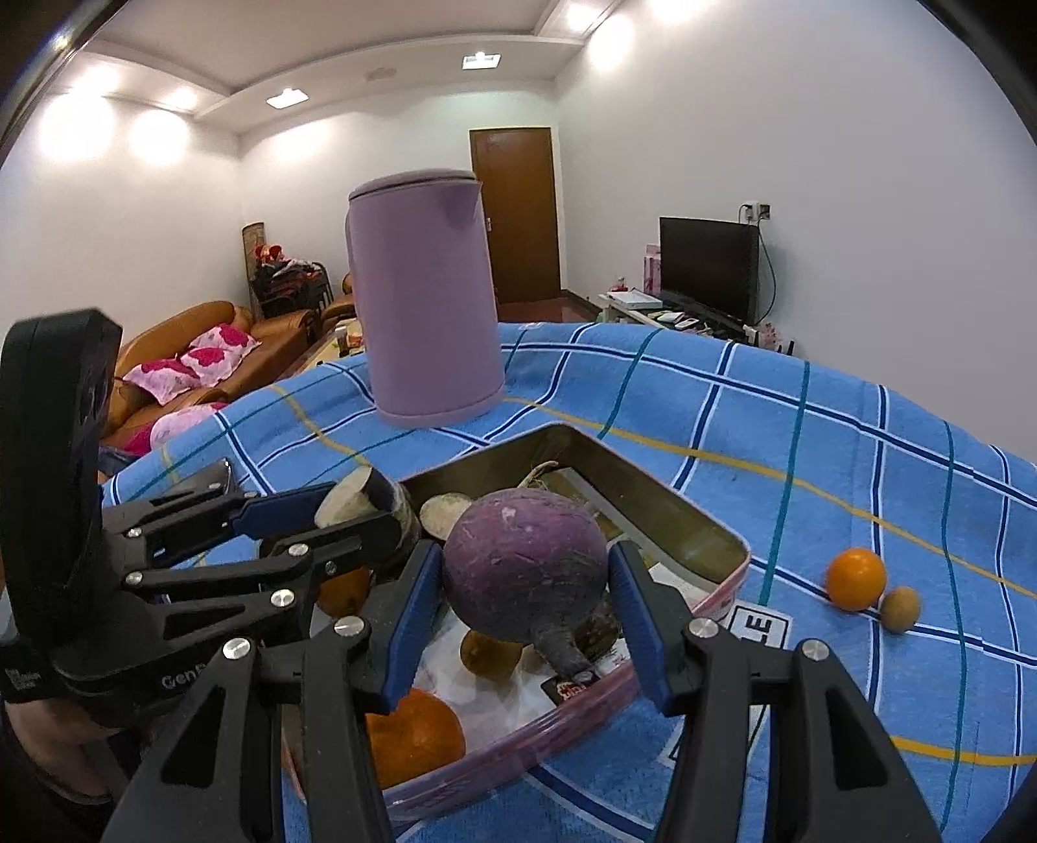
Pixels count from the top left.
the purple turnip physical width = 4.6 centimeters
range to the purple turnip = 10.0 centimeters
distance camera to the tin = 17.4 centimeters
